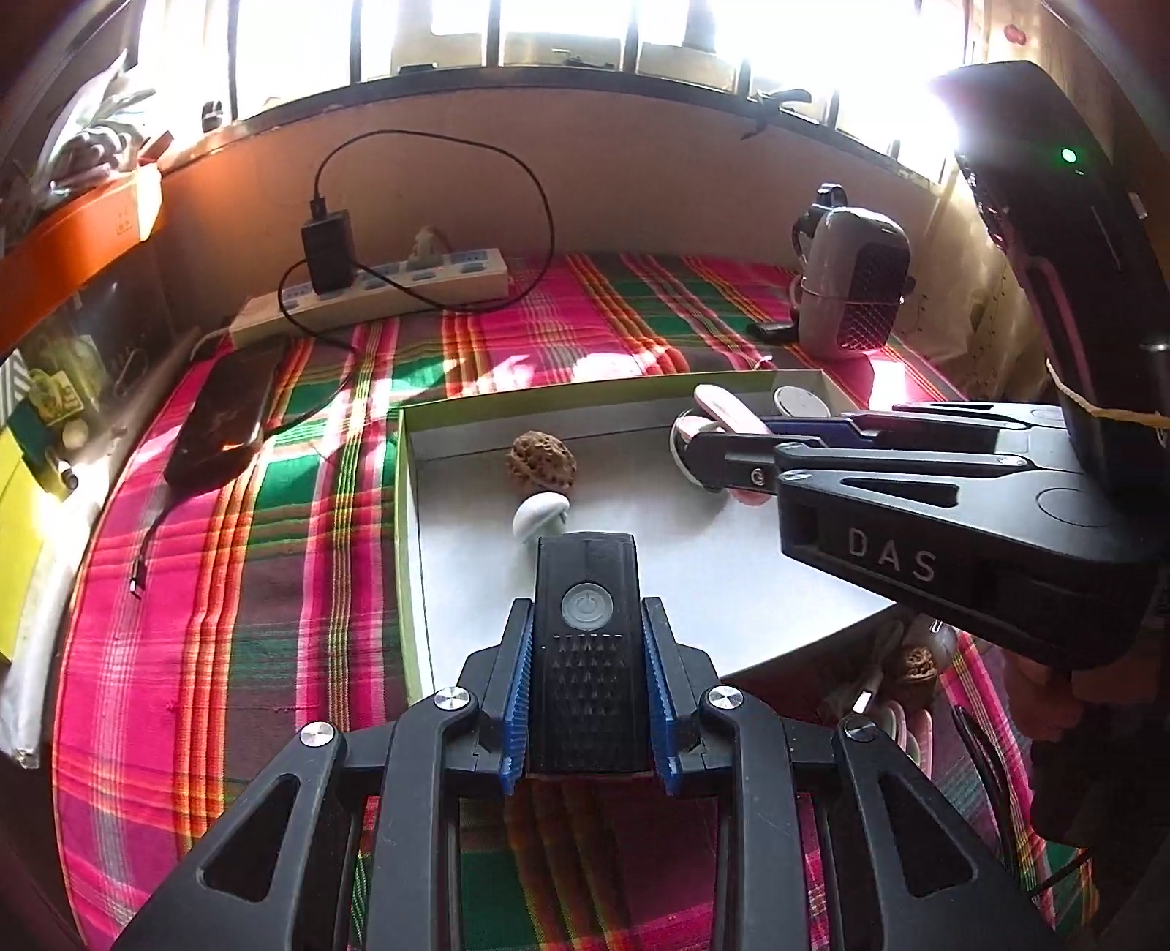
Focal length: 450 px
- Which side edge, left or right, could the pink earpiece reach only after the longer sideways trip?
- left
- If each half of the frame held a separate inventory, which half's inventory, right or left, would be missing the pink earpiece?
- left
